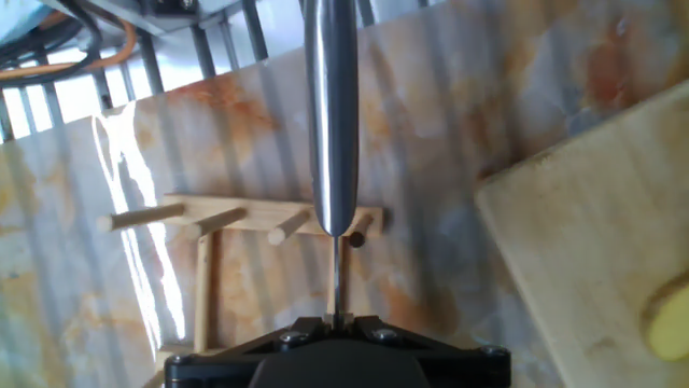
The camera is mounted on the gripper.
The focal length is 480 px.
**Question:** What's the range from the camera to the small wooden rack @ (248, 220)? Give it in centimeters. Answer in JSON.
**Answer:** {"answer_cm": 34.4}

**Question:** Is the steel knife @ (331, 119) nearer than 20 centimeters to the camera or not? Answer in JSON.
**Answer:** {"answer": true}

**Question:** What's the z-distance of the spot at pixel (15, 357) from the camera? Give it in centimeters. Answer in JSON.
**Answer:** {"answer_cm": 37.2}

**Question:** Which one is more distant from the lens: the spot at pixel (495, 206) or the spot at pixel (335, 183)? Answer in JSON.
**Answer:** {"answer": "spot at pixel (495, 206)"}

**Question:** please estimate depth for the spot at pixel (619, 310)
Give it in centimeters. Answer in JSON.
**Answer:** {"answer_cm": 32.1}

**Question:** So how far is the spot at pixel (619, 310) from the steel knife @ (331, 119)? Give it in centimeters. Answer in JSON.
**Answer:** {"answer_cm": 27.2}

